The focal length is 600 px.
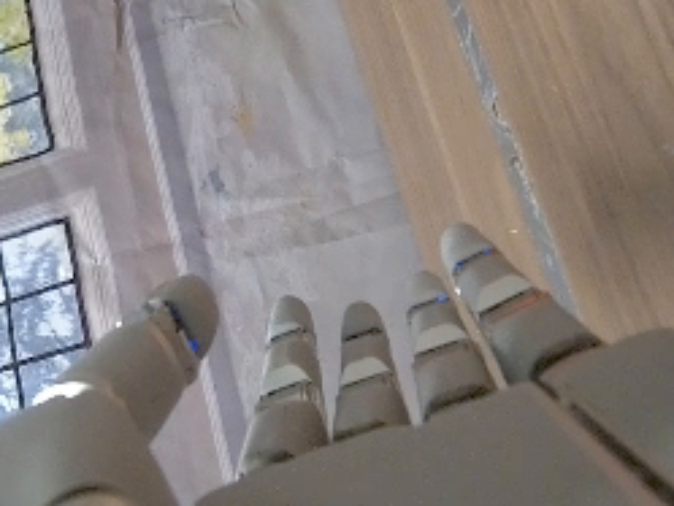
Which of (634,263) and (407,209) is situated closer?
(634,263)

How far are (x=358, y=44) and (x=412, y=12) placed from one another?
18.1cm

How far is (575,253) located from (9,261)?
0.477 meters

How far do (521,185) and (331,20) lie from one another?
36.2cm

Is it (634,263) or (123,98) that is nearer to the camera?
(634,263)

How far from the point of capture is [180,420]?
49.2cm

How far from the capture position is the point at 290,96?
22.22 inches

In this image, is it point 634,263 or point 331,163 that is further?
point 331,163

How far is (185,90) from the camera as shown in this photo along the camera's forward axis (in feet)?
1.836

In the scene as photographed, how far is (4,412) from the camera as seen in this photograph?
491 mm

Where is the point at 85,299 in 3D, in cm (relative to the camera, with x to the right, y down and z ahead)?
(-22.5, 3.8, 51.1)

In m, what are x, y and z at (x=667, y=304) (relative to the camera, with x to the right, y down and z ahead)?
(0.100, 0.015, 0.197)

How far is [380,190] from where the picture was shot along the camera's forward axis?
54.9cm

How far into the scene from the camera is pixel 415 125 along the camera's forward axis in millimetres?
429

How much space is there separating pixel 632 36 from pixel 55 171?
0.497 meters

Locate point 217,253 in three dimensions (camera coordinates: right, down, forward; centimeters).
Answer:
(-10.8, 0.1, 52.6)

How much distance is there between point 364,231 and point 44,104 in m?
0.323

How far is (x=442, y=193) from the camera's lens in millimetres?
413

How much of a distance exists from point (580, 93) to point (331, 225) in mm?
339

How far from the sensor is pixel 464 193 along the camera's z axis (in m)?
0.364

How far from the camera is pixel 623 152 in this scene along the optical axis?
197mm
